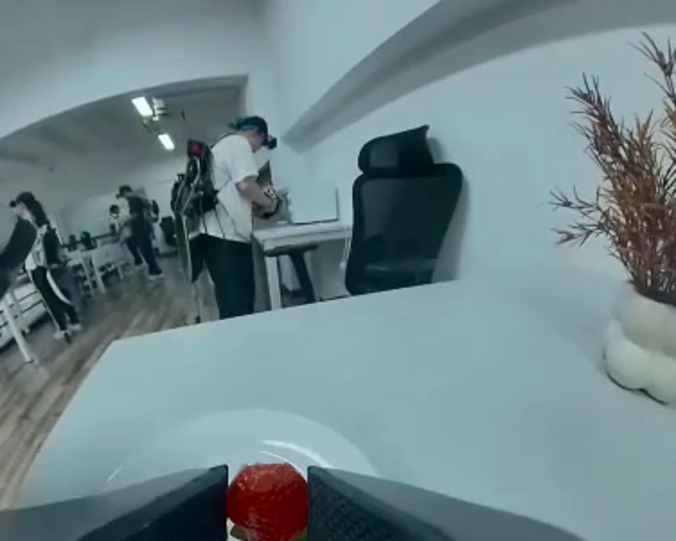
A straight line from the round white plate at (x=166, y=446) to the red strawberry at (x=268, y=504) would be 3.7 inches long.
A straight line from the spot at pixel (x=439, y=434) to the spot at pixel (x=288, y=96) would be 89.6 inches long.
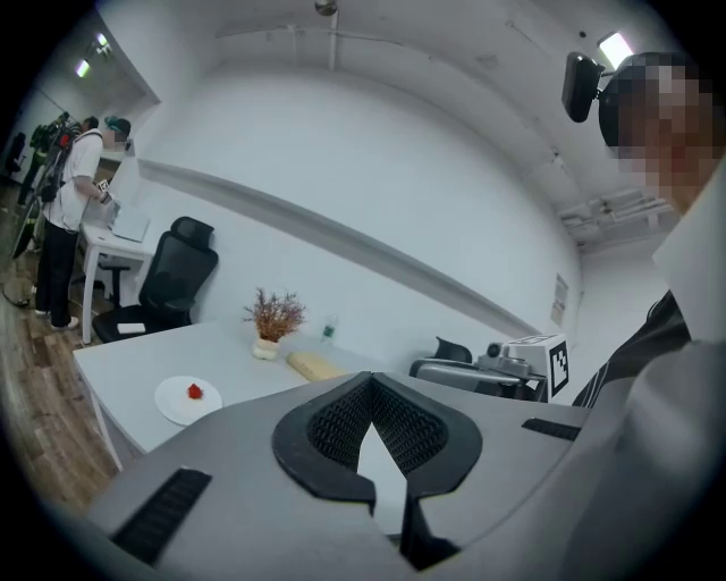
A straight line from the spot at pixel (x=406, y=331) to the spot at pixel (x=336, y=351) would be 20.0 inches long.
A straight line from the spot at pixel (x=487, y=330) to the spot at pixel (x=353, y=210) would be 57.1 inches long.
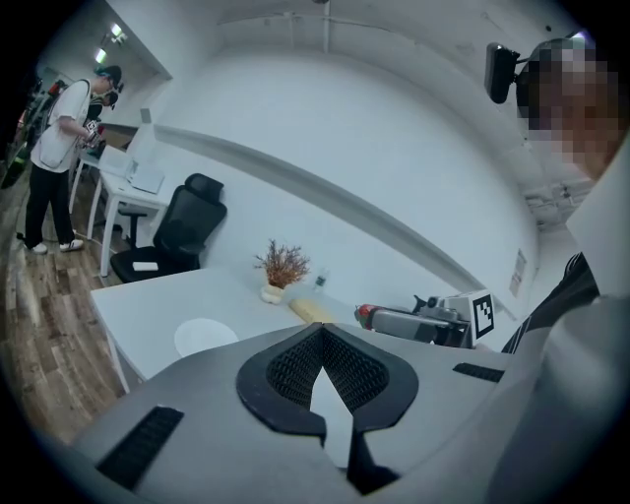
A straight line from the plate at (x=207, y=339) to the spot at pixel (x=323, y=331) would be 13.5 inches long.
A straight line from the spot at pixel (x=206, y=299) to the spot at pixel (x=288, y=323) would be 12.0 inches long.
